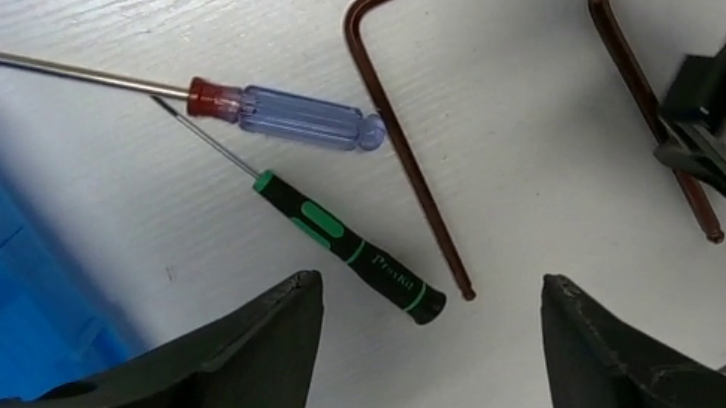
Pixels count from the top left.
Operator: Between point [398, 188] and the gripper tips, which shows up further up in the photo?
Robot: point [398, 188]
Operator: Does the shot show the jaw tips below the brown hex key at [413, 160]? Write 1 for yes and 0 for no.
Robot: 1
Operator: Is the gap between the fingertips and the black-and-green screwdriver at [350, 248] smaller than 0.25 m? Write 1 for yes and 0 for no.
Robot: 1
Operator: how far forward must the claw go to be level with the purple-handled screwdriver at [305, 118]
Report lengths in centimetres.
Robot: about 9.1 cm
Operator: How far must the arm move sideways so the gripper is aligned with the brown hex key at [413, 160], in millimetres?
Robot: left: 11 mm
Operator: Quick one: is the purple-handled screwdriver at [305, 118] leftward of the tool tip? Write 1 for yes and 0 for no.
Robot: 1
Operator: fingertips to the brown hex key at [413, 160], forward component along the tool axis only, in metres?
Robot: about 0.100 m
